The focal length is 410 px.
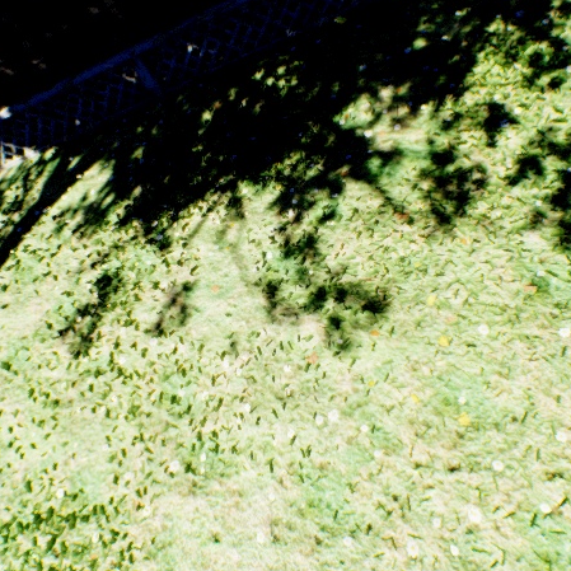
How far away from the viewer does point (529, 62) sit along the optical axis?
5199 mm

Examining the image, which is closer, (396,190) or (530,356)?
(530,356)

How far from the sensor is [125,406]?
4769 millimetres

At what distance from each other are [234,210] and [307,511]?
371cm

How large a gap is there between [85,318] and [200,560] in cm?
336

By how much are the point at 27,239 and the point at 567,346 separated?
7693 millimetres

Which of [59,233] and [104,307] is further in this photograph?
[59,233]

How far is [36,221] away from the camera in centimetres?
691

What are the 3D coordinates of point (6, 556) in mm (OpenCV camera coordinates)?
(-3010, 2906, 4389)

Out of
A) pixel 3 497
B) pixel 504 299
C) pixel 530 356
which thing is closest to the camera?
pixel 530 356

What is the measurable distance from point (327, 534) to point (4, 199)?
8027mm

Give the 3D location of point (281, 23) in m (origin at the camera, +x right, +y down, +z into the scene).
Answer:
(-0.08, -4.53, 6.81)

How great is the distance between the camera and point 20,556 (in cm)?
433

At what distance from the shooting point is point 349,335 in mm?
4347

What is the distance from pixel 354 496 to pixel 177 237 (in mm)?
3841

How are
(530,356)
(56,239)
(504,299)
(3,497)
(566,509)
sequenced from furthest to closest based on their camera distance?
(56,239) → (3,497) → (504,299) → (530,356) → (566,509)

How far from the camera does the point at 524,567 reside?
3177 millimetres

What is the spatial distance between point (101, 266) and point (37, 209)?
240 cm

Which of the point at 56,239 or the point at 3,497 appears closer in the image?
the point at 3,497

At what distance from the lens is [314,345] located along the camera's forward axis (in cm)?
441

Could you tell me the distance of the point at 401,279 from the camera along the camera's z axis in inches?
173

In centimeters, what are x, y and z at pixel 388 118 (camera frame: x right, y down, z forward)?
(139, -229, 552)

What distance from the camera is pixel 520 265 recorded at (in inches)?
162
